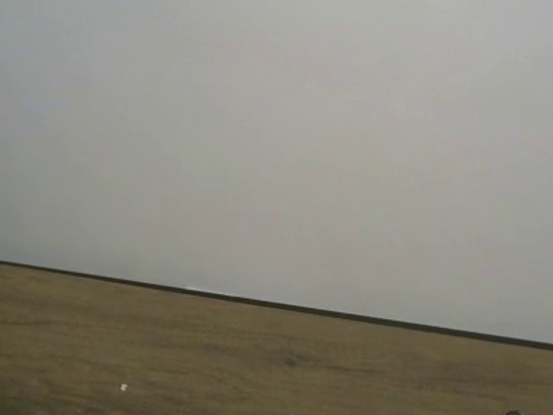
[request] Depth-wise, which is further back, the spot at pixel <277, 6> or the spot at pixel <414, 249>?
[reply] The more distant is the spot at pixel <414, 249>.
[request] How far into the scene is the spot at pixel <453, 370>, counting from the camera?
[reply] Estimated at 625 millimetres.
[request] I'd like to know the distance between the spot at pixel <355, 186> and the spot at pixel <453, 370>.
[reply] Best guess: 242 millimetres.
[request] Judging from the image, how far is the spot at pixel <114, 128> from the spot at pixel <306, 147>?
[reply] Looks like 213 millimetres.
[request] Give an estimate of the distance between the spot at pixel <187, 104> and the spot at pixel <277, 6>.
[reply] approx 139 millimetres
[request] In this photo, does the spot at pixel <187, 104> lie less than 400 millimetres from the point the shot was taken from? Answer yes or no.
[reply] no
